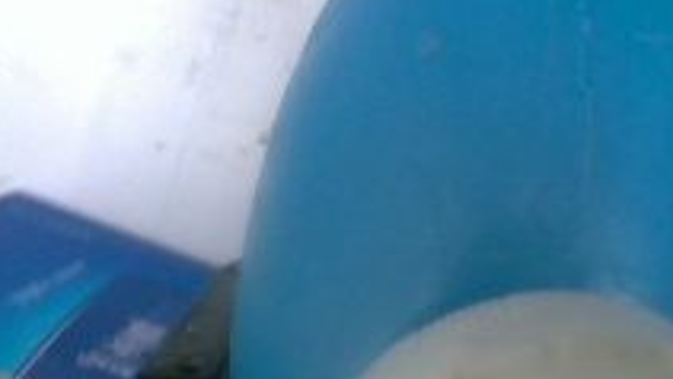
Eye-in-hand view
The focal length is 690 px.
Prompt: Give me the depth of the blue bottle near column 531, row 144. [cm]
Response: 7 cm

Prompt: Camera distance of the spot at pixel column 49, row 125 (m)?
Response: 0.40 m

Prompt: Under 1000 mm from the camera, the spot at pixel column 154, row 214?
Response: yes

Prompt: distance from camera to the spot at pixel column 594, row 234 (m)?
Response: 0.07 m

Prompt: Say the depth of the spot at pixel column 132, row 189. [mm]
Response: 400 mm

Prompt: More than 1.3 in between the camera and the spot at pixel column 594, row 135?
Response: yes

